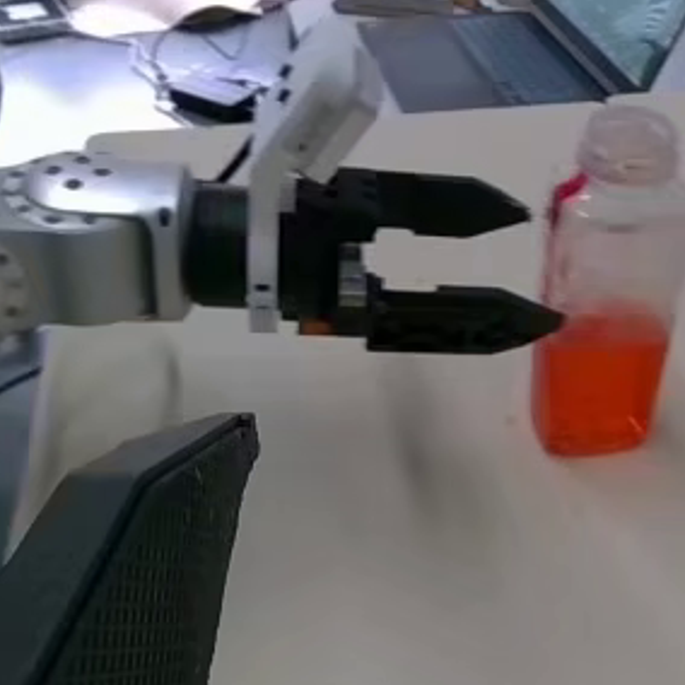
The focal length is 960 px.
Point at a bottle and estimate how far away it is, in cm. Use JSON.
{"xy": [623, 218], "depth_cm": 36.2}
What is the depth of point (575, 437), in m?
0.434
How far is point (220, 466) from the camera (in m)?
0.091
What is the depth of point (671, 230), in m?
0.372
